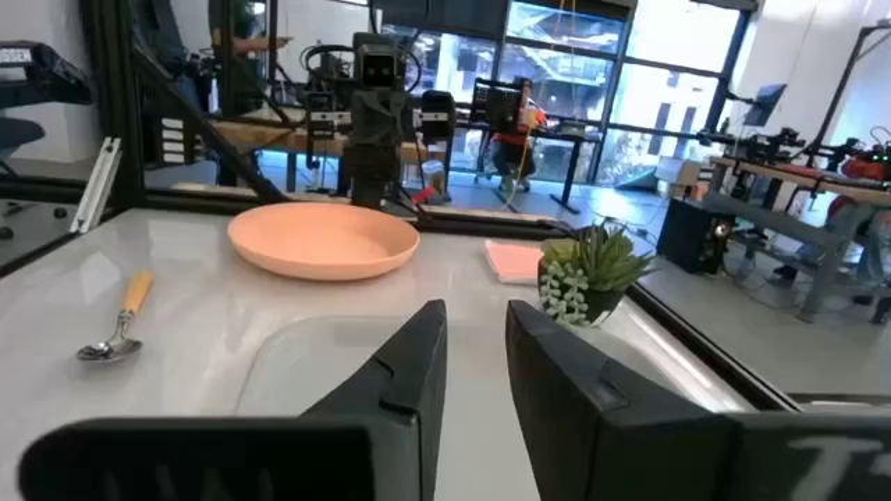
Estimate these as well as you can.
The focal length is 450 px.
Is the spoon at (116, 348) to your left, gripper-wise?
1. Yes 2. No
1. Yes
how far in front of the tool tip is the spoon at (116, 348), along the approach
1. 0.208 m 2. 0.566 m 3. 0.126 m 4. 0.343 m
1. 0.208 m
